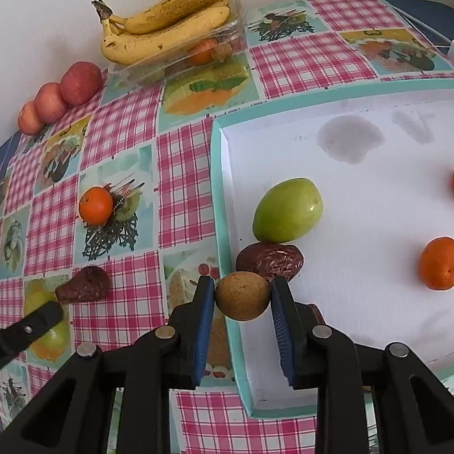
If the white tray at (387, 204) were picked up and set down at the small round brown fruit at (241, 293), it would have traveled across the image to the left.
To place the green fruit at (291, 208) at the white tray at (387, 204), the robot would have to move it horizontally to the right in the image.
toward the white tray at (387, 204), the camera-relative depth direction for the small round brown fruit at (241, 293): farther
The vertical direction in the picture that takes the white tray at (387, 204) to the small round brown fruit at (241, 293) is down.
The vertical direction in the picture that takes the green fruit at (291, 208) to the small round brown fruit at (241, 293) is down.
